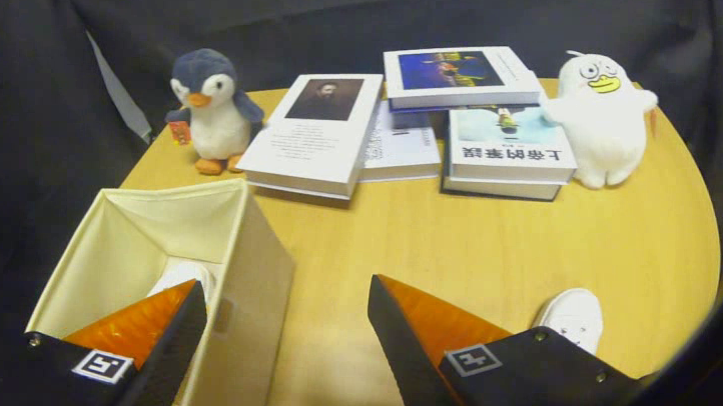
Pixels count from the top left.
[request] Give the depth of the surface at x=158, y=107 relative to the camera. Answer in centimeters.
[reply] 90
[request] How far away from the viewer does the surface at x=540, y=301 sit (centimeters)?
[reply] 33
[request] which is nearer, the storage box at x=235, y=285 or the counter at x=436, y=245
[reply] storage box
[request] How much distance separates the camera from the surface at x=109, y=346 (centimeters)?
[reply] 7
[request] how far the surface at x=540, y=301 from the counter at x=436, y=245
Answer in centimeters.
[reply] 16
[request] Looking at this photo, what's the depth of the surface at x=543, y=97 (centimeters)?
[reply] 42
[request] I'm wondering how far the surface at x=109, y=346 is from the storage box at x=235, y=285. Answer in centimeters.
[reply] 16
